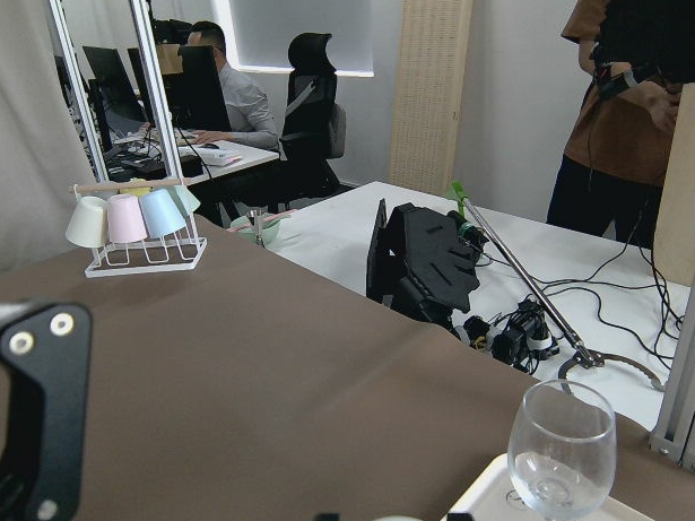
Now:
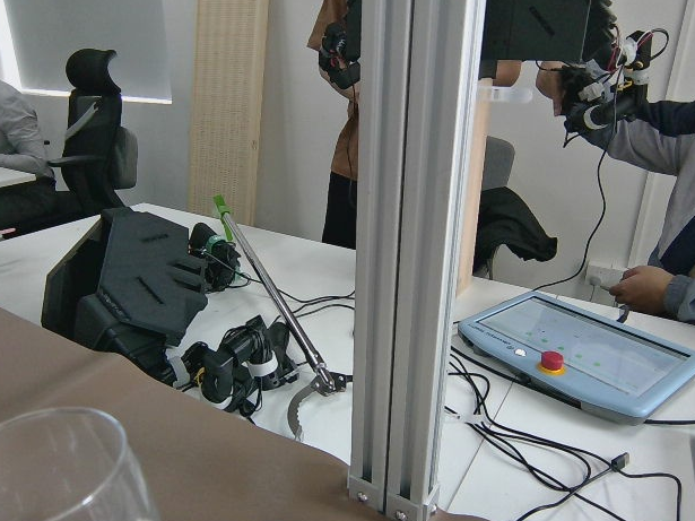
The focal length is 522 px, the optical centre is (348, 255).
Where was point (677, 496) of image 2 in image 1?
out of view
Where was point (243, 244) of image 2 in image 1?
[486, 229]
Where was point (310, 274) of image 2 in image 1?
[544, 256]
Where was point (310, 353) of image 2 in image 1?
[567, 331]
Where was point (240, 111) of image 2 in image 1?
[442, 84]
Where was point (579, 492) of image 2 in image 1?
out of view
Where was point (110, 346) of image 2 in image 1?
[421, 316]
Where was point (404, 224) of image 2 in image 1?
out of view
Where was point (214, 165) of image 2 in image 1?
[415, 136]
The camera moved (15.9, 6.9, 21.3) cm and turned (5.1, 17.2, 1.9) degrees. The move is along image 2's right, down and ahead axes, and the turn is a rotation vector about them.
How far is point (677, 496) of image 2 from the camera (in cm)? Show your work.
In image 1: out of view, so can't triangulate
Estimated depth: about 55.1 cm
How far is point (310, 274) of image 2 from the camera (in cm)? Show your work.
In image 1: (544, 256)
Lens distortion: small
Corrected for the turn = (544, 256) rotated by (-5.1, -17.2, -1.9) degrees = (380, 298)
Parallax in x = 380 - 310 = 70 px
Pixels from centre = 380 - 348 = 32 px
Depth = (focal length * move right - pixels from centre * move ahead) / parallax = (522 * 15.9 - 32 * 21.3) / 70 = (8299.8 - 681.6) / 70 = 7618.2 / 70 = 108.8 cm
